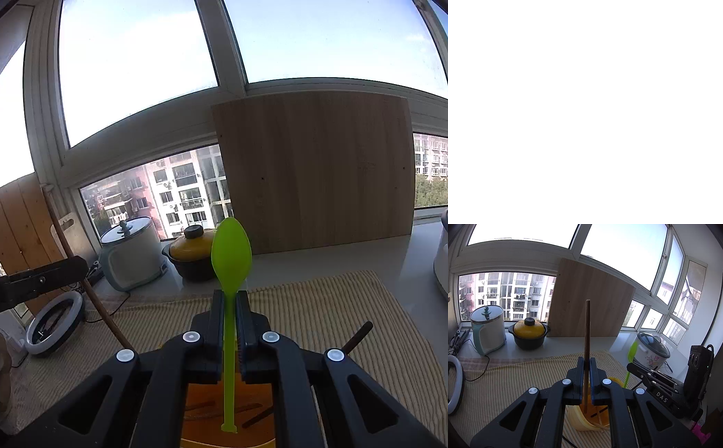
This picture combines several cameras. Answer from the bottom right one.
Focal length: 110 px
> How far from the camera would you say the point at 571,251 is?
39.9 centimetres
> Tell me the distance between the striped yellow cloth @ 515,380 and the yellow lid @ 529,333.
19.7 centimetres
> The striped yellow cloth @ 515,380 is how far from the camera?
29.1 centimetres
> what depth is the floral rice cooker @ 652,352 at
50.5 centimetres
